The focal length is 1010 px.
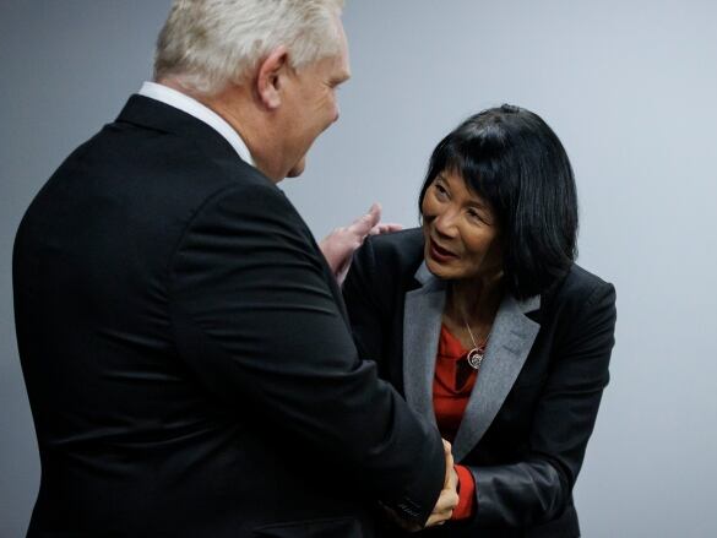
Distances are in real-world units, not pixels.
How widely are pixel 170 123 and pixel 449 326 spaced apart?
2.61ft

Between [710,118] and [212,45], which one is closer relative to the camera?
[212,45]

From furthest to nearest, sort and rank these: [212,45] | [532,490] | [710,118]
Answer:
[710,118]
[532,490]
[212,45]

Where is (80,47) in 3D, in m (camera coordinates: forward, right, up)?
(2.61, -0.71, 0.57)

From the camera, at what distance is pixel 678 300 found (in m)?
2.50

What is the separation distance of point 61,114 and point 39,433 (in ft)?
5.41

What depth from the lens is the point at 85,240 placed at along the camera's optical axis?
103 centimetres

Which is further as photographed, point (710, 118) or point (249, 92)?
point (710, 118)

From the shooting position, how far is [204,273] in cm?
98

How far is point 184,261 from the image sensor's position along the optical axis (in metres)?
0.98

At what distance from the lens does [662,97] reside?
7.98ft

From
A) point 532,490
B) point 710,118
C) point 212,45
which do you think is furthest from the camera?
point 710,118

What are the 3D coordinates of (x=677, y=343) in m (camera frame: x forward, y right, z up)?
(2.51, 0.80, -0.19)

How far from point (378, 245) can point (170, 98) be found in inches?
29.5

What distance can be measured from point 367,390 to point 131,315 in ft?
0.84

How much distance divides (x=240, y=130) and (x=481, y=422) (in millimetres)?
728

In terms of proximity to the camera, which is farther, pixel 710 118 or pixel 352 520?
pixel 710 118

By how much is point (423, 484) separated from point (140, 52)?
1.75 metres

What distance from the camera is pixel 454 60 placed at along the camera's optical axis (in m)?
2.49

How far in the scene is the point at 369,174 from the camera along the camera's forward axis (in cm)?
257

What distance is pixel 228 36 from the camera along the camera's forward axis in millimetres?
1093

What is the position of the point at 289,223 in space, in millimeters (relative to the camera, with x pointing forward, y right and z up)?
(1021, -69, 46)

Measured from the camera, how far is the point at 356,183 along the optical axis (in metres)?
2.58
